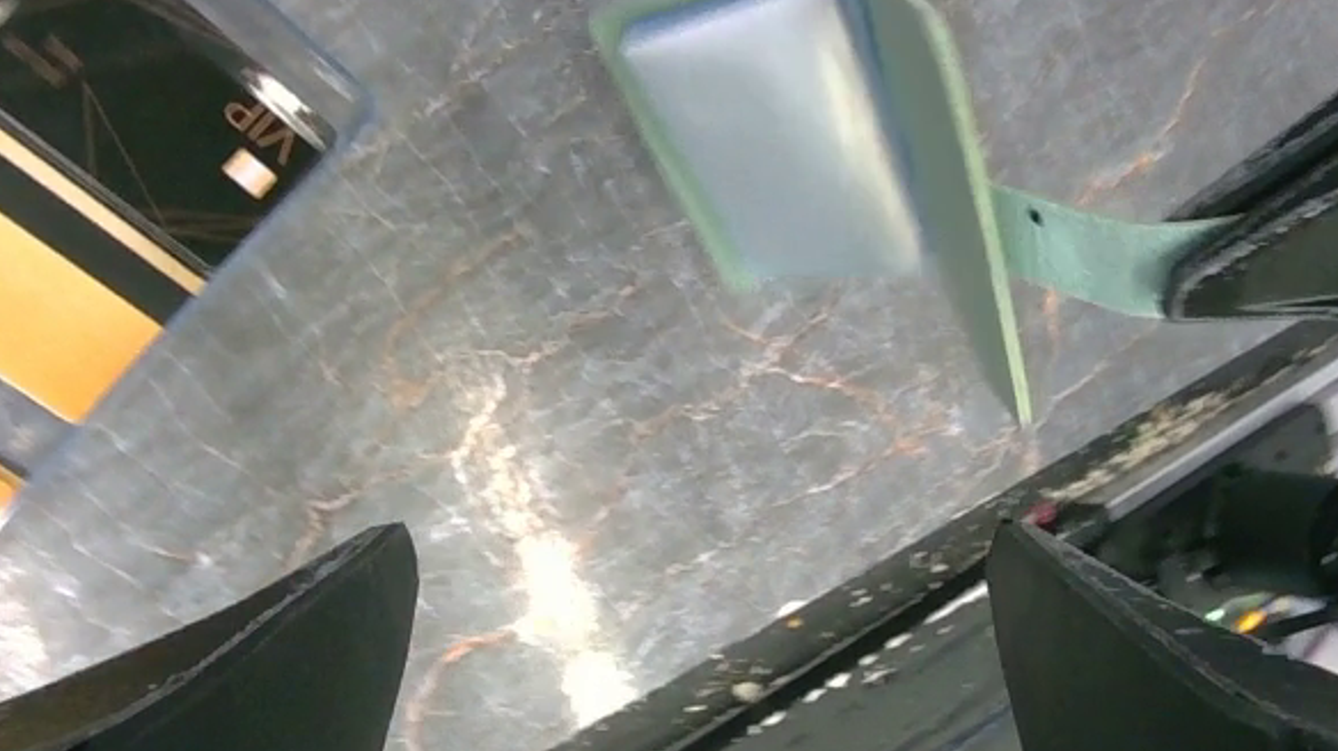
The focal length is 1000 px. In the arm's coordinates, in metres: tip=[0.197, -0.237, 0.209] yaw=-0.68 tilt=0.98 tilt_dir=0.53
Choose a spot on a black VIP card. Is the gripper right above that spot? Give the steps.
Black VIP card: at (101, 67)
Spot straight below the gripper: (421, 489)
Gap right in the image ≈ -0.089 m
Gap up in the image ≈ 0.115 m
Image right, in the arm's axes = (cos(yaw), sin(yaw)) = (cos(-0.68), sin(-0.68)) = (0.778, -0.629)
Image up, in the arm's axes = (-sin(yaw), cos(yaw)) = (0.629, 0.778)
Move = gap right * image right + gap up * image up = -0.089 * (0.778, -0.629) + 0.115 * (0.629, 0.778) = (0.003, 0.145) m
New position = tip + move = (0.197, -0.237) + (0.003, 0.145) = (0.200, -0.092) m
Distance to move = sqrt(0.003^2 + 0.145^2) = 0.145 m
Lined up (within 0.02 m)? 0.145 >= 0.02, so no
